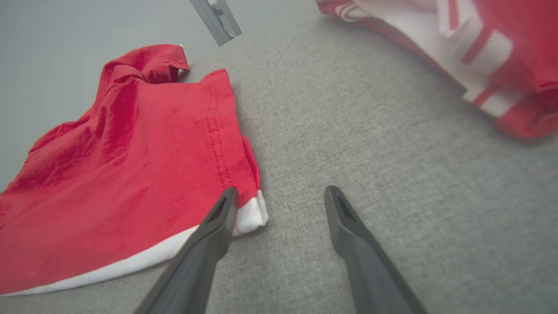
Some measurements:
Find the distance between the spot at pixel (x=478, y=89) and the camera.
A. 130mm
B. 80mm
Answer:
B.
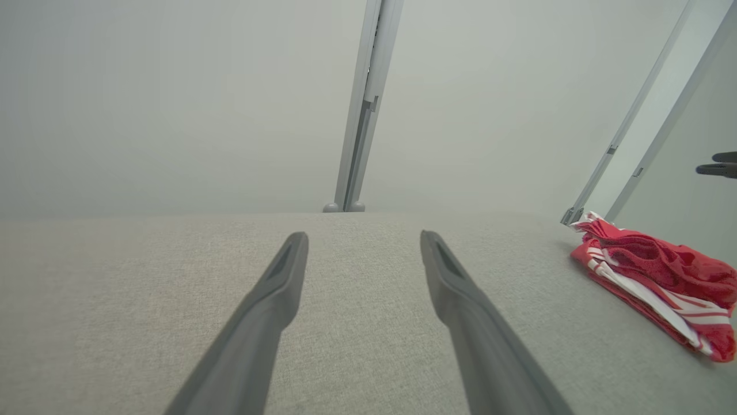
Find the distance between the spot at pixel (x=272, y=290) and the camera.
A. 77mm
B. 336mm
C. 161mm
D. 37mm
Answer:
A.
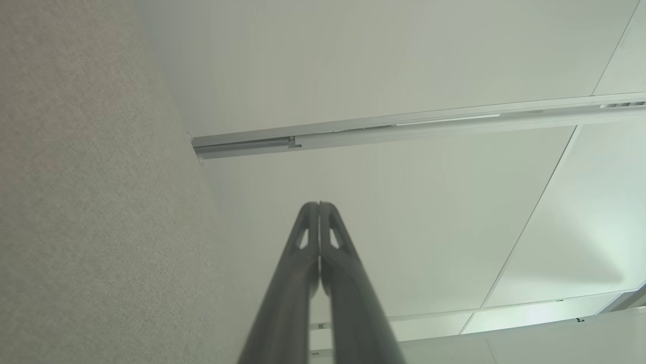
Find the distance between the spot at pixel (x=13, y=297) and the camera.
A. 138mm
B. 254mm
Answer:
A.
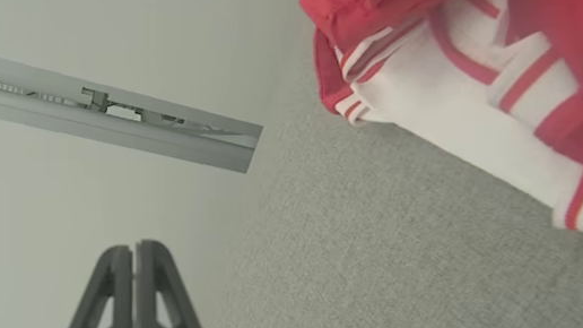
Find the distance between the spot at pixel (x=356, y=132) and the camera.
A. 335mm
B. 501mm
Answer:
A.
